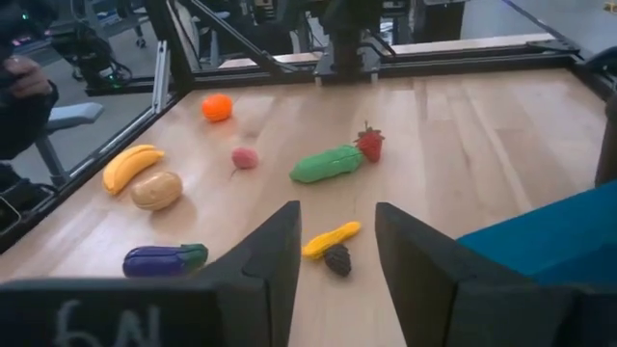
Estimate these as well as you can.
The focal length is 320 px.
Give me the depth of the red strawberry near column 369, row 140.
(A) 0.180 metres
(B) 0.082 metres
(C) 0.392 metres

(C) 0.392 metres

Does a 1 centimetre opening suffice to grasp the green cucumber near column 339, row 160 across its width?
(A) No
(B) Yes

(A) No

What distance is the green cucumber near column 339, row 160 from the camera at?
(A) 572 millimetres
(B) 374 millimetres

(B) 374 millimetres

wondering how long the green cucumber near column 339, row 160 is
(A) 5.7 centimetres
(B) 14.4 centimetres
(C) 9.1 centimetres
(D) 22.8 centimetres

(C) 9.1 centimetres

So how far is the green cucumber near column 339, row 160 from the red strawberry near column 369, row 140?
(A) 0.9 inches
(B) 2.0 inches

(B) 2.0 inches

